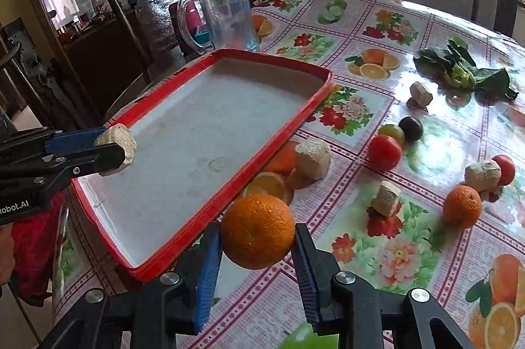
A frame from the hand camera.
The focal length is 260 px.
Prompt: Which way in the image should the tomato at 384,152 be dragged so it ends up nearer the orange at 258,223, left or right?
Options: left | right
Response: left

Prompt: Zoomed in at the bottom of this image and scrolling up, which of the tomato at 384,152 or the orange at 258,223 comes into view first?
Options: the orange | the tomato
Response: the orange

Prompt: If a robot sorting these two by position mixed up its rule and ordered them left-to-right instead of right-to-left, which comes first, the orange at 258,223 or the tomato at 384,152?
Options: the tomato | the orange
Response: the orange

